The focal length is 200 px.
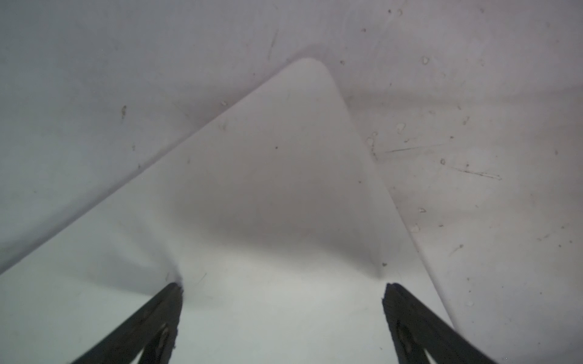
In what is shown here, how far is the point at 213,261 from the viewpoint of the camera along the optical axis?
0.107 m

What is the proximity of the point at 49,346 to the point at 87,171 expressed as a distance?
0.319ft

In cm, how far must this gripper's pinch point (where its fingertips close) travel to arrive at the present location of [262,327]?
3.6

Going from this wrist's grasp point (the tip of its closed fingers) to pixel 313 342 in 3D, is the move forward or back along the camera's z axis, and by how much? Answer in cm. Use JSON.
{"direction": "forward", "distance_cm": 2.4}

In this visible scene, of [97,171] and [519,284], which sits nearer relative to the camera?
[97,171]

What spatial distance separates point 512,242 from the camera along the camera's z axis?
122 mm

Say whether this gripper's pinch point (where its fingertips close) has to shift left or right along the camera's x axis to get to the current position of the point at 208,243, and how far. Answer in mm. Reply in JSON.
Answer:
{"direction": "left", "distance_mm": 40}

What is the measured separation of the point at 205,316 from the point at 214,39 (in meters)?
0.129

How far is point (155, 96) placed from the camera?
8.7cm

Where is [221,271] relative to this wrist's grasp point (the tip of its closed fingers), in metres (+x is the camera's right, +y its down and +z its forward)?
(-0.035, -0.005, 0.013)

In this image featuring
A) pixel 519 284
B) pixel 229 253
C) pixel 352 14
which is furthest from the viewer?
pixel 519 284

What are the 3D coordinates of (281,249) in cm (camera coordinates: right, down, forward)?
(-0.3, 3.5, 10.9)

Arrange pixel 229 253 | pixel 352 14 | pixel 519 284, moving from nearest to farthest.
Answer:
1. pixel 352 14
2. pixel 229 253
3. pixel 519 284

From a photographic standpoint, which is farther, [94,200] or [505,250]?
[505,250]

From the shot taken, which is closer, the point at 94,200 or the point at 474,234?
the point at 94,200

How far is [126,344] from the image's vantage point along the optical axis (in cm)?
6.2

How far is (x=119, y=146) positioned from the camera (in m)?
0.090

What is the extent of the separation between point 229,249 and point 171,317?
0.035m

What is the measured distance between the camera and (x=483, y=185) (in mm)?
111

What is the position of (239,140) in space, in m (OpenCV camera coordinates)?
(-0.022, -0.017, 0.094)

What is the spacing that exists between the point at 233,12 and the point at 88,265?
0.431ft

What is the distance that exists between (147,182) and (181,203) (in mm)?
17

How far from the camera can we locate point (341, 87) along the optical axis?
0.306 feet

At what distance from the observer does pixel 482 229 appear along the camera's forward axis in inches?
4.64

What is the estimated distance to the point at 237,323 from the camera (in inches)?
4.48

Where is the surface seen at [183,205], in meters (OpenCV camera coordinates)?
(-0.050, 0.012, 0.100)

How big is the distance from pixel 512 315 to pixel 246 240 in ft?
0.598
